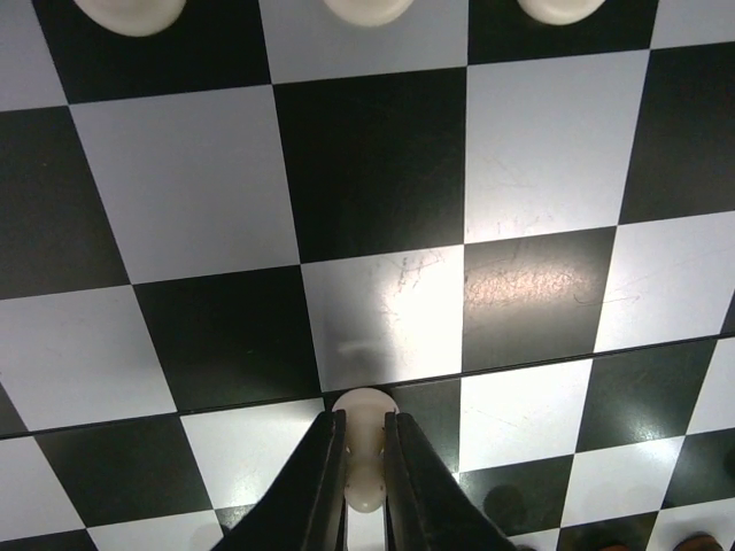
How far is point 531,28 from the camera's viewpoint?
71 mm

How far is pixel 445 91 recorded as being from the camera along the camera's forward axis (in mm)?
74

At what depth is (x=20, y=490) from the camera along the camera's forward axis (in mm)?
102

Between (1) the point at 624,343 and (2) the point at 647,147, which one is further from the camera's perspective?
(1) the point at 624,343

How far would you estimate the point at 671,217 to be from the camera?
8.9cm

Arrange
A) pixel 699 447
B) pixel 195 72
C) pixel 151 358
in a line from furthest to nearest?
pixel 699 447 → pixel 151 358 → pixel 195 72

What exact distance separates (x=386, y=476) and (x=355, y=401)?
18 millimetres

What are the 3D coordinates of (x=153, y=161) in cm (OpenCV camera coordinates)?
(-3.5, -1.9, 7.4)

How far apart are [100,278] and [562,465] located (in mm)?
119

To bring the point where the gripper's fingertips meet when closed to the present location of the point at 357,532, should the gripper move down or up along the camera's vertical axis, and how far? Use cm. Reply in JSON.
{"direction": "down", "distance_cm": 3.5}

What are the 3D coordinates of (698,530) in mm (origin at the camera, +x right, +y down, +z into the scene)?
(107, 81, 142)

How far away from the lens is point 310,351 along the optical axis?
94mm

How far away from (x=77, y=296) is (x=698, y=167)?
0.120 meters

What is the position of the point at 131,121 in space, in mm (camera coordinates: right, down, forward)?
(-37, -25, 71)

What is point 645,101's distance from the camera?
0.257 ft

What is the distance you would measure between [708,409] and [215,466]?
126 millimetres

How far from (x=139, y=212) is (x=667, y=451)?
5.65 inches

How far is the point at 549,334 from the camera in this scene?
0.099 m

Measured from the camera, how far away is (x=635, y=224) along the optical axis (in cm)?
8.9

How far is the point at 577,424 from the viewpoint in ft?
0.370

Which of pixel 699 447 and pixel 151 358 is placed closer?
pixel 151 358

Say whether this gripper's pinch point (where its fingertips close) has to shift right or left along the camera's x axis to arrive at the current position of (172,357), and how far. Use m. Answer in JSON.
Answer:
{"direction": "left", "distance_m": 0.039}

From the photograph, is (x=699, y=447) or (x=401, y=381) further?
(x=699, y=447)

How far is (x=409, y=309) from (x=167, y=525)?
84 millimetres

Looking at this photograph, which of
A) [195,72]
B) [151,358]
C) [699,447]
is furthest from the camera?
[699,447]

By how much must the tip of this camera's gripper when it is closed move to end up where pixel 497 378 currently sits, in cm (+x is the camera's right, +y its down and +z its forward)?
(3.0, -1.1, 0.8)

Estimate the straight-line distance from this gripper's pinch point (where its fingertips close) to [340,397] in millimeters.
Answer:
11
